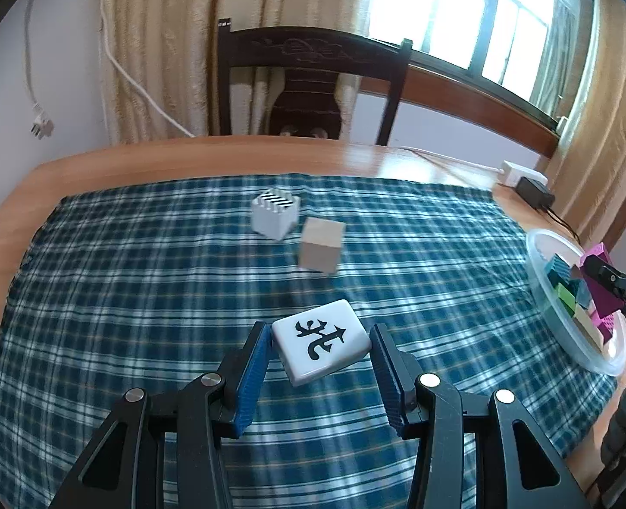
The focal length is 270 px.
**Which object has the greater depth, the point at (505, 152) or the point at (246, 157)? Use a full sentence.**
Of the point at (505, 152) and the point at (246, 157), the camera is farther from the point at (505, 152).

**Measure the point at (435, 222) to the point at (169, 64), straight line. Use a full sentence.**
The distance of the point at (435, 222) from the point at (169, 64) is about 706 mm.

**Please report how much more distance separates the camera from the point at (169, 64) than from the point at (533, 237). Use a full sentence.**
Relative to the point at (533, 237), the point at (169, 64) is further back by 236 mm.

